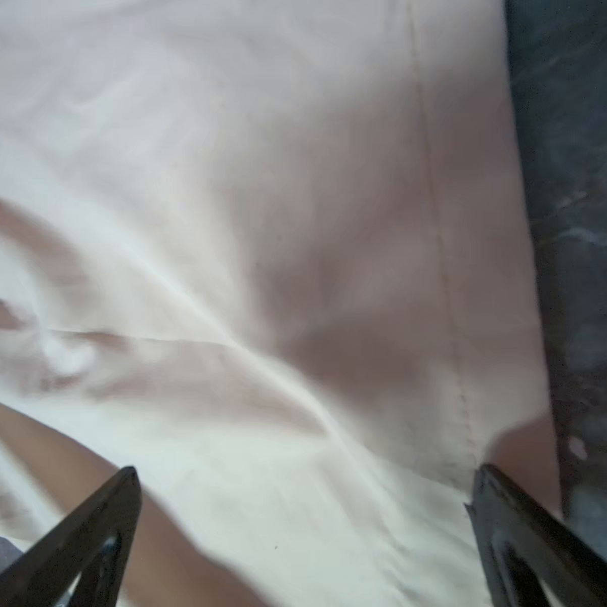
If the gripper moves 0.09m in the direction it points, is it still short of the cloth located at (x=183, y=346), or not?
no
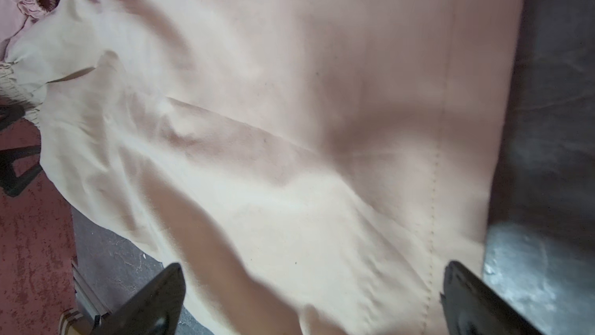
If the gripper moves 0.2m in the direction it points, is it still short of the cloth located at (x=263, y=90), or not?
no
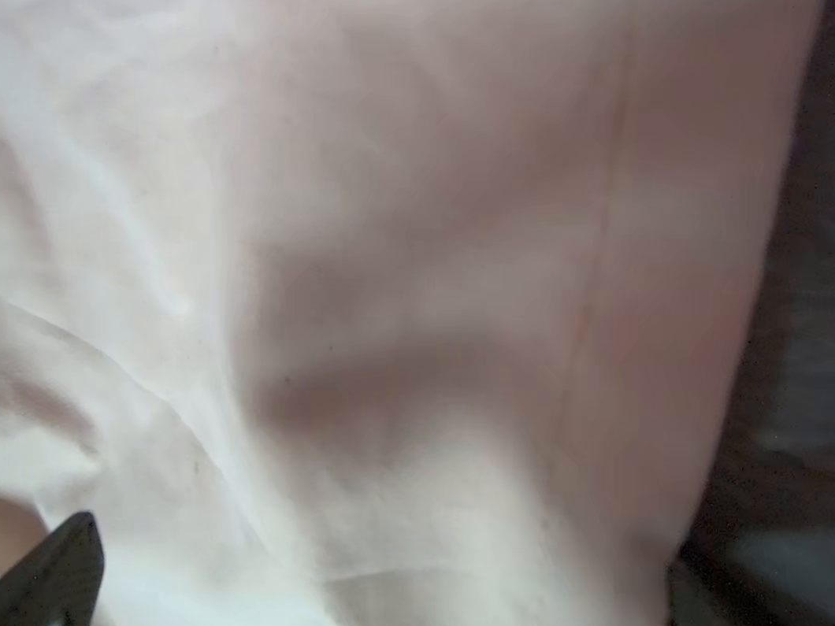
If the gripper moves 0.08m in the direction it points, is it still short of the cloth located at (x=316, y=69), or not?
no
